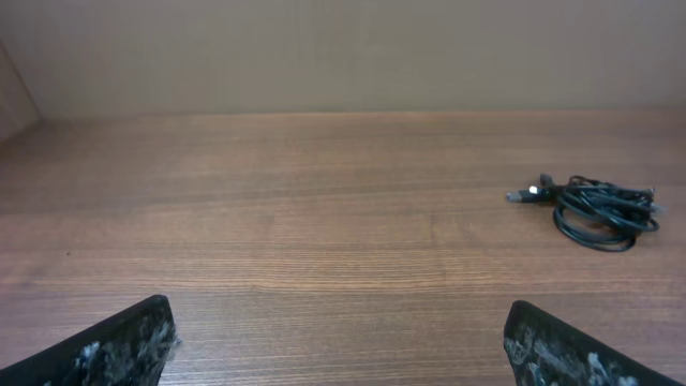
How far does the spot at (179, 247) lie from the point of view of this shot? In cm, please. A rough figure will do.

Approx. 34 cm.

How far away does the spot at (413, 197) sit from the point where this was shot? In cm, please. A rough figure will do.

Approx. 39 cm.

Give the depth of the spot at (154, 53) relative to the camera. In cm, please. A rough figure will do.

Approx. 55 cm.

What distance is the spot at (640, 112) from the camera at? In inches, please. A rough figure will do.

Approx. 23 in.

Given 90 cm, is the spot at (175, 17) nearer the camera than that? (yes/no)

Yes.

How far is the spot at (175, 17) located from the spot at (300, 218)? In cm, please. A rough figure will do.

Approx. 39 cm.

